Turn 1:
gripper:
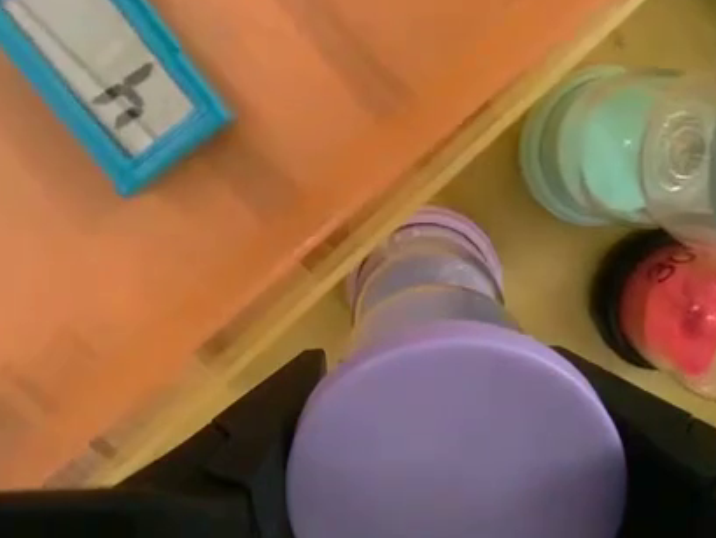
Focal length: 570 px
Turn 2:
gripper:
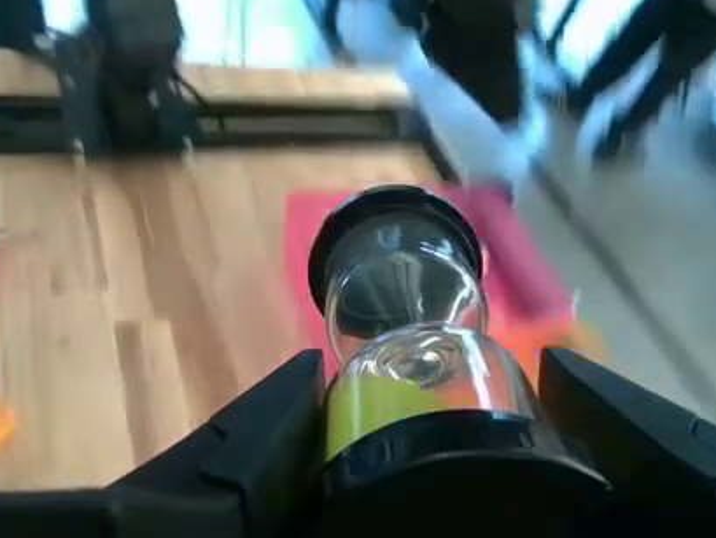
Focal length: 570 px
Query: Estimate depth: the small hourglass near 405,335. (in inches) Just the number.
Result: 3.6
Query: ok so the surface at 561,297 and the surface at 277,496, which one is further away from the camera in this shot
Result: surface at 561,297
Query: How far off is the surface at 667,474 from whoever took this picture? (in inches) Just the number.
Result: 2.5
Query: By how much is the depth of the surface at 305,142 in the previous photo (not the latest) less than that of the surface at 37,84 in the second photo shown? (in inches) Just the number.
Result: 19.4
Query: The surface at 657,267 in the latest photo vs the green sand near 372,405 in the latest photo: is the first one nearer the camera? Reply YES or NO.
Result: NO.
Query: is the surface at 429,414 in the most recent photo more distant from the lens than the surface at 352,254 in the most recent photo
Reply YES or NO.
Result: NO.
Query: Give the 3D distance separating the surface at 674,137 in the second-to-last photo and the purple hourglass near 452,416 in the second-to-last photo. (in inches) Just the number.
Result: 2.6
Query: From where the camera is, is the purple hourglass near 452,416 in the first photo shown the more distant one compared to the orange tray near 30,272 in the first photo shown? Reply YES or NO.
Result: NO.
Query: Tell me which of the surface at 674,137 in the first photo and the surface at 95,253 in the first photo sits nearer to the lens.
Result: surface at 674,137 in the first photo
